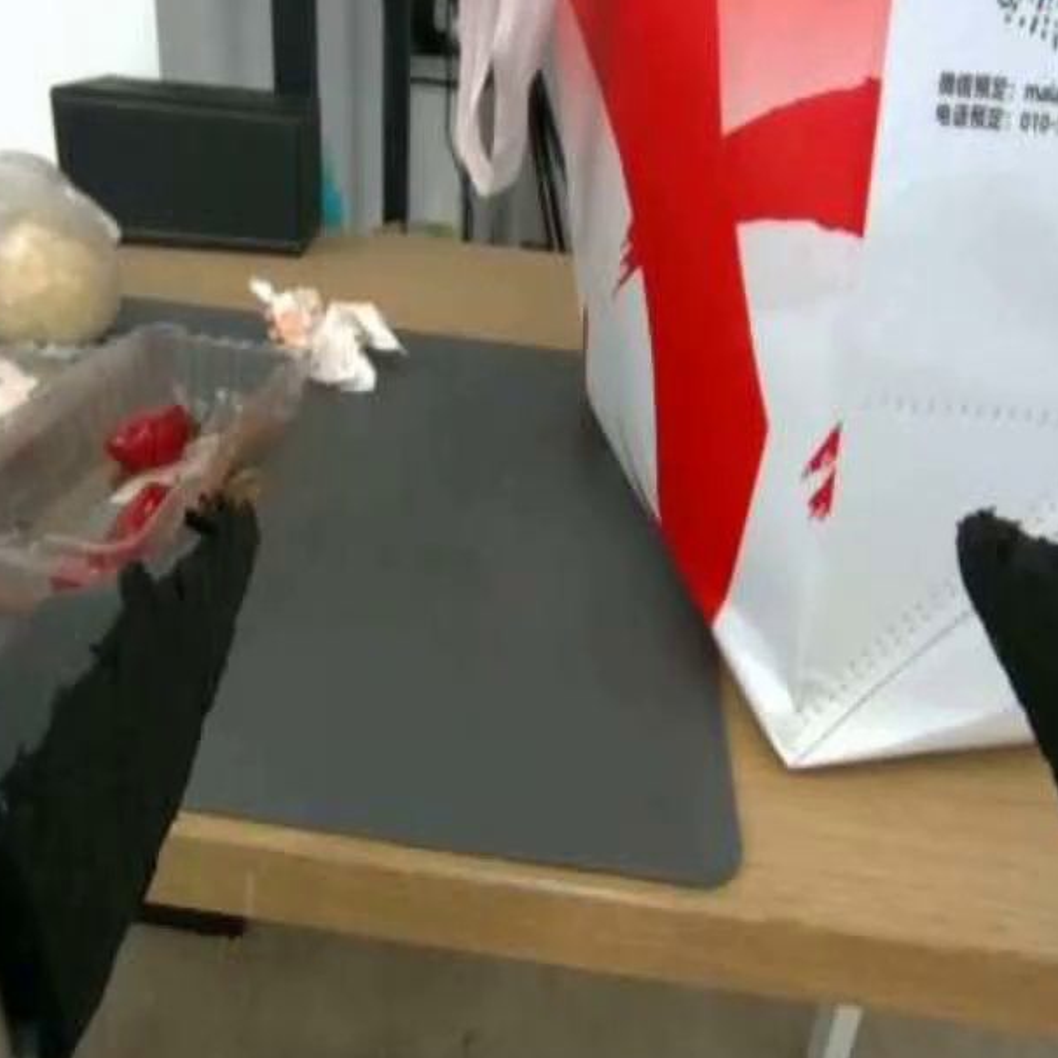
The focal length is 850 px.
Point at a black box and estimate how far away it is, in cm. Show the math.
Pixel: (196, 166)
Edges: (58, 154), (319, 175)
Apparent span = √((319 − 58)² + (175 − 154)²) = 262 px
Real span ≈ 22.5 cm
Depth = focal length × real span ÷ apparent span = 850 × 22.5 ÷ 262 = 73.0 cm
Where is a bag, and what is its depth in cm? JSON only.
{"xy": [969, 201], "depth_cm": 24.3}
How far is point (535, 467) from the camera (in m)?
0.455
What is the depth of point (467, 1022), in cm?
109.4
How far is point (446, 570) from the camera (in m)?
0.375
